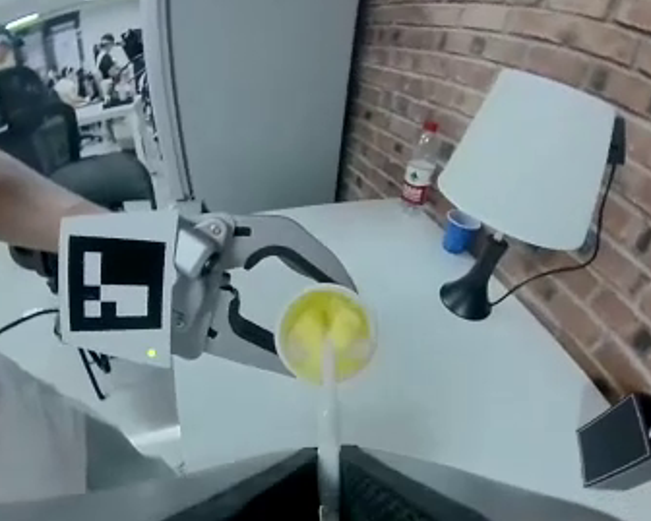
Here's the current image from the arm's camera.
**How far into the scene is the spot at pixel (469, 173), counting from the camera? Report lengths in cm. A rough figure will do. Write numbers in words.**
thirty-three centimetres

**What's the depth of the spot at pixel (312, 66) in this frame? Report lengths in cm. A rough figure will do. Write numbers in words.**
seventy-eight centimetres

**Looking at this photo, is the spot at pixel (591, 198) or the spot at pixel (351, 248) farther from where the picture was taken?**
the spot at pixel (351, 248)

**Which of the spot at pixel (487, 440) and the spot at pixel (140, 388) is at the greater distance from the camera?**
the spot at pixel (140, 388)

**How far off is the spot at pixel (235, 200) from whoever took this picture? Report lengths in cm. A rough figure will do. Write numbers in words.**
ninety-three centimetres

